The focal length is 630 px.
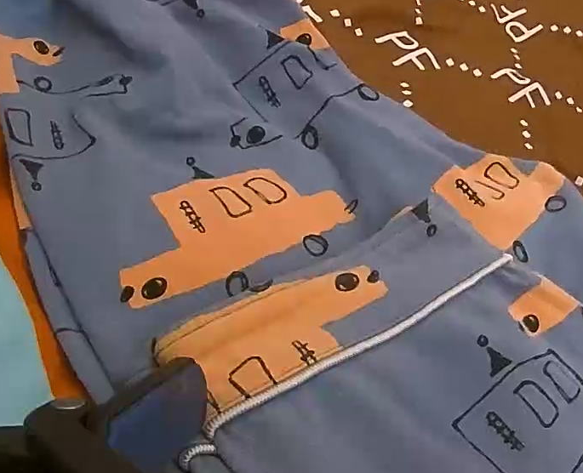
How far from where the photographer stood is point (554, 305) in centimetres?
21.7

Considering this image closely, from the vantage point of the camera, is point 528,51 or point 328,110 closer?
point 328,110

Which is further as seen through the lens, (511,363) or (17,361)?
(511,363)

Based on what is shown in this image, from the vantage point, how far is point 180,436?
11.7 cm

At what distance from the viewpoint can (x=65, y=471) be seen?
0.243ft

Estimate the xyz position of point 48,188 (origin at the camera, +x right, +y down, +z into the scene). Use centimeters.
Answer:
(-8.0, -1.5, 19.7)

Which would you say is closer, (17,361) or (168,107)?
(17,361)

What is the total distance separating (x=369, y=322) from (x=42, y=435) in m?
0.13

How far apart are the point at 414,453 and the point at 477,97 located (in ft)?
0.75

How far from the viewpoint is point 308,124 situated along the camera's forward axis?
271mm

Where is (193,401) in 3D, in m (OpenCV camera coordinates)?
(-0.020, 0.033, 0.124)

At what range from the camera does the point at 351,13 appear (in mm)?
335

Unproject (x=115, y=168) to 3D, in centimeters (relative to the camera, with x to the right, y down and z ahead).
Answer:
(-6.2, -2.3, 21.6)

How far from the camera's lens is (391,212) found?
0.25m

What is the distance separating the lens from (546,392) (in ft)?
0.62

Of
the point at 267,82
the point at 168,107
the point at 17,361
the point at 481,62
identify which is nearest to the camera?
the point at 17,361

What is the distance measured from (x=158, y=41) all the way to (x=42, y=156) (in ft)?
0.26

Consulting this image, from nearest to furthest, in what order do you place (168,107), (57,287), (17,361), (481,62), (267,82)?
(17,361), (57,287), (168,107), (267,82), (481,62)

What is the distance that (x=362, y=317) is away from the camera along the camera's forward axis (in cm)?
19.8

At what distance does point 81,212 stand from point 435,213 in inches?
5.06

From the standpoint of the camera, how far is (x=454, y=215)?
240mm

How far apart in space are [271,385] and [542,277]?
0.366 feet

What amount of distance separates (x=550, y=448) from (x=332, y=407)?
0.07 meters
